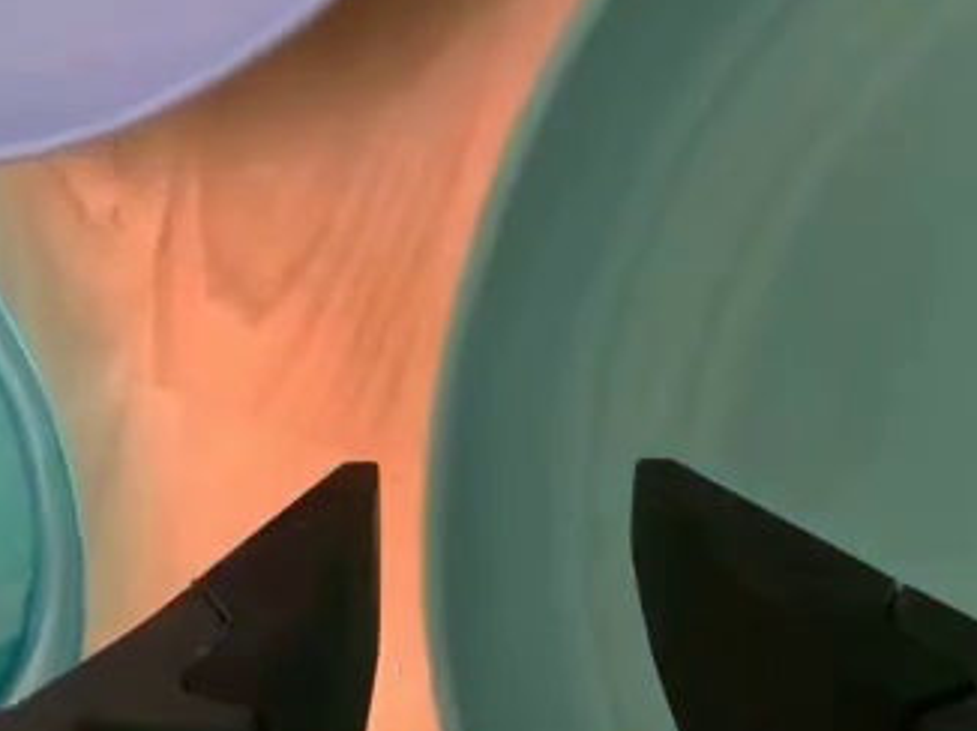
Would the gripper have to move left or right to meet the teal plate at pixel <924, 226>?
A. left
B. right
B.
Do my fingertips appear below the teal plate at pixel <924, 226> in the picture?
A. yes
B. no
A.
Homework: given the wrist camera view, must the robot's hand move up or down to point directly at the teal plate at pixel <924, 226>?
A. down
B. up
B.
